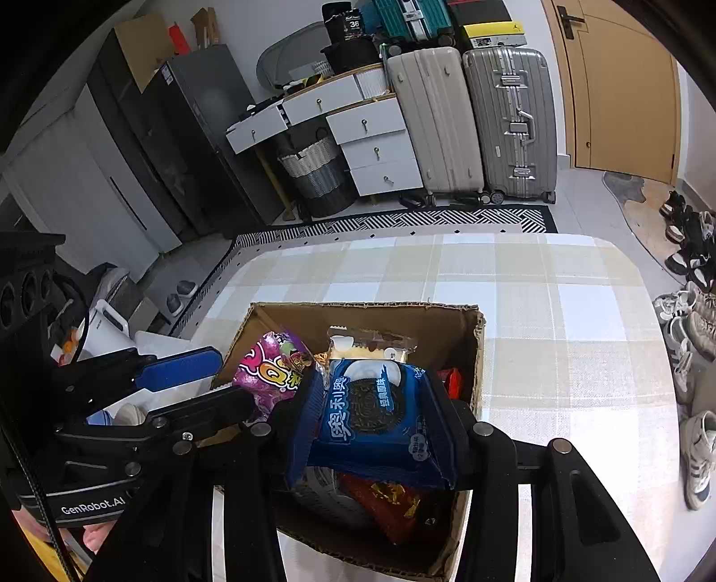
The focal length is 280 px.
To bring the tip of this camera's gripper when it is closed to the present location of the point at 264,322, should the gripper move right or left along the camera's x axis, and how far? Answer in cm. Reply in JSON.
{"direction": "left", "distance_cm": 10.9}

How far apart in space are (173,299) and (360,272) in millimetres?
1903

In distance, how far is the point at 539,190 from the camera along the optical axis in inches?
40.67

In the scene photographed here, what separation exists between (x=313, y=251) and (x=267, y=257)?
0.13 m

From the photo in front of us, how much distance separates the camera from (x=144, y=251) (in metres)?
2.60

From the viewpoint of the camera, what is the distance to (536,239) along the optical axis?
0.35 metres

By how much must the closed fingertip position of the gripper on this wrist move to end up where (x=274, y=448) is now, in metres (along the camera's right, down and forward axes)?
(-0.031, 0.006, -0.055)

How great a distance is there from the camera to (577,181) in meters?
1.17

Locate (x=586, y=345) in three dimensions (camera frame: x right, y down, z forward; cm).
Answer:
(23.3, 3.7, 23.0)

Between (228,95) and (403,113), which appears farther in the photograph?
(228,95)

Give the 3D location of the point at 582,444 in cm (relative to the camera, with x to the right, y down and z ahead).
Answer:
(19.4, 12.3, 17.4)

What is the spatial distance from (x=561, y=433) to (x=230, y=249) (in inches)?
93.17

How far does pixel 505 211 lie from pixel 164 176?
109.47 inches

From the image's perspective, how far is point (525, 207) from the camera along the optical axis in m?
1.10

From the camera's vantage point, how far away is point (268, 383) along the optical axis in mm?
176

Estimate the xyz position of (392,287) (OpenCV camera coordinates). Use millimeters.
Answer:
(30, -33, 386)

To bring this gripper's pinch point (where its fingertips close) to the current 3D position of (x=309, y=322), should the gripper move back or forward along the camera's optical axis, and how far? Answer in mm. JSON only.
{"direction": "forward", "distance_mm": 114}

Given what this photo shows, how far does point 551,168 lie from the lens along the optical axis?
92.2 centimetres

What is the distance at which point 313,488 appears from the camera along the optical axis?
0.480ft

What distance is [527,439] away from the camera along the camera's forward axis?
0.660 feet

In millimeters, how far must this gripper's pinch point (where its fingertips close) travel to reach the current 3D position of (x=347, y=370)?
16

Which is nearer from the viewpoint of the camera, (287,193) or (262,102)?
(262,102)

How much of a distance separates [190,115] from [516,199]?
2.12 m

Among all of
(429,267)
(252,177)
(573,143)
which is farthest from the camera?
(252,177)

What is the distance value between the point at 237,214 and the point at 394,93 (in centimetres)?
156.7

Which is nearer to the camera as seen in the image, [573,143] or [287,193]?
[573,143]

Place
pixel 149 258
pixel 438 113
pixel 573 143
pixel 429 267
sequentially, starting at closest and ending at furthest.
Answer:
pixel 429 267
pixel 438 113
pixel 573 143
pixel 149 258
